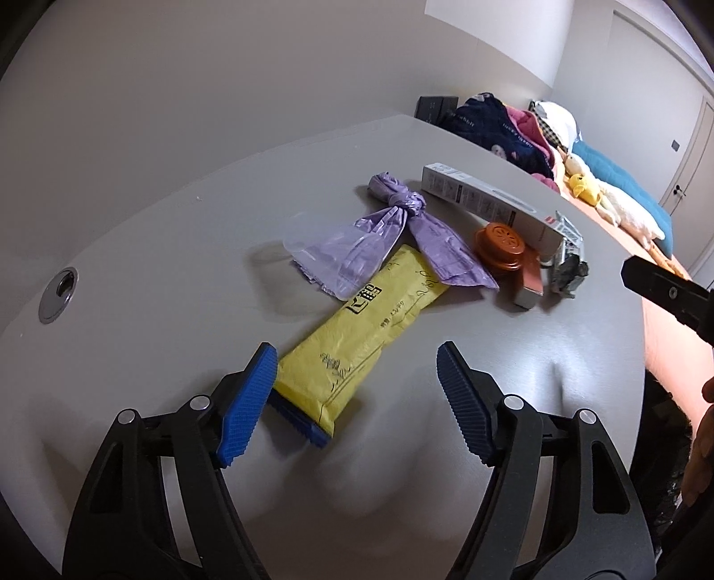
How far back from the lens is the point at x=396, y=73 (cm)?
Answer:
36.3
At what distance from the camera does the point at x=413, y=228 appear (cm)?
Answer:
20.6
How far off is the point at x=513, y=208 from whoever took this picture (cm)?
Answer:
19.9
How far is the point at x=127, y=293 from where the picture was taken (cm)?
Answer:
15.5
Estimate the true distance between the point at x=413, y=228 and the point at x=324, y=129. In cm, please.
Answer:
24.7
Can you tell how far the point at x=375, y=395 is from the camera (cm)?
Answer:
13.9
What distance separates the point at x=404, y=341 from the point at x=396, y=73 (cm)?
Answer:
43.9
